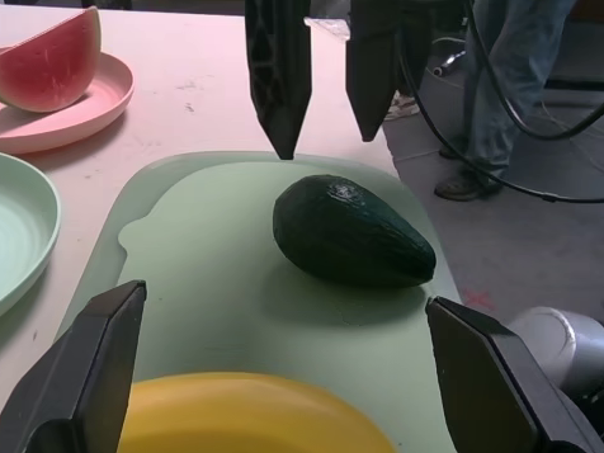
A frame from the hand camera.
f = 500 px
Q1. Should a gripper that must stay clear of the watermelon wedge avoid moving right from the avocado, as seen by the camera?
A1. no

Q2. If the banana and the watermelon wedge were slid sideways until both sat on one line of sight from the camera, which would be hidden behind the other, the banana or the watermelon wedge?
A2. the watermelon wedge

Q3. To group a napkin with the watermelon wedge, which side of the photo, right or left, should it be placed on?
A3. left

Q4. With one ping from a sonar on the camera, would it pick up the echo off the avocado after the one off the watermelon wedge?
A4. no

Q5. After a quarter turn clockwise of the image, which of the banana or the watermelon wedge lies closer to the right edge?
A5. the watermelon wedge

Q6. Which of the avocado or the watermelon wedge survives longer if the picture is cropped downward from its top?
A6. the avocado

